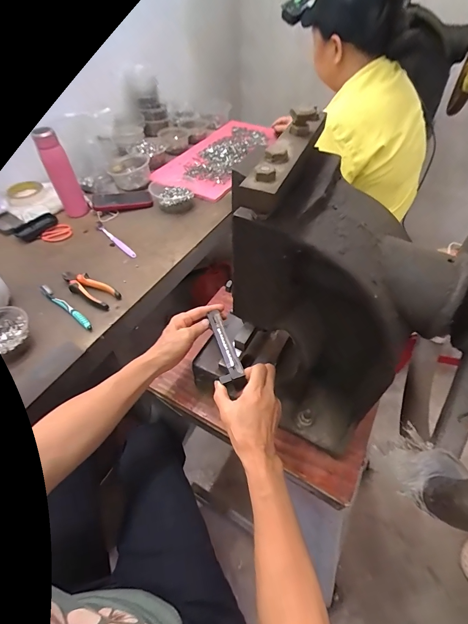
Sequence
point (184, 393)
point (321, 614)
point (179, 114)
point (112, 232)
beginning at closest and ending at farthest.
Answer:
point (321, 614) → point (184, 393) → point (112, 232) → point (179, 114)

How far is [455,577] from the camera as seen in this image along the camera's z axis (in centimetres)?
90.3

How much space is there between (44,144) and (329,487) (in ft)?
3.066

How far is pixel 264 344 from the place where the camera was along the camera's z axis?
21.26 inches

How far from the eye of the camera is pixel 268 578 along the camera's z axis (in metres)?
0.326

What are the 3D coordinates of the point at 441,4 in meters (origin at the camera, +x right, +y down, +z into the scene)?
(0.782, -1.160, 1.188)

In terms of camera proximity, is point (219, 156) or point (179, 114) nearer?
point (219, 156)

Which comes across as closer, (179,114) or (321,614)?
(321,614)

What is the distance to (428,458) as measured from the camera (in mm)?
314

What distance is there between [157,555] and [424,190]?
176.7 centimetres

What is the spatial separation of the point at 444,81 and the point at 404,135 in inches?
23.73

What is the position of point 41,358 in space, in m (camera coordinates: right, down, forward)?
(-0.354, 0.086, 0.579)

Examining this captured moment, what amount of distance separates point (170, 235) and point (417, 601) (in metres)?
1.227

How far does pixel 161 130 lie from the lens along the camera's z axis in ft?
3.612

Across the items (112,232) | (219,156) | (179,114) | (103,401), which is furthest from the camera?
(179,114)

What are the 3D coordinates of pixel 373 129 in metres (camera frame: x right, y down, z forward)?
(0.319, -0.416, 0.717)

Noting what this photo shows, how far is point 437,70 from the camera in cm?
107.6

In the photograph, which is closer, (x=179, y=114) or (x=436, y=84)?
(x=436, y=84)

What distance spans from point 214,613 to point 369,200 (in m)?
0.602

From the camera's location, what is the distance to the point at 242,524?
86.7 centimetres

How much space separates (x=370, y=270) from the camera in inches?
12.25

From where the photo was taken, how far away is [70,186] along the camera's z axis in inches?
34.16

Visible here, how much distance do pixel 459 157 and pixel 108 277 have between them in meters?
1.614
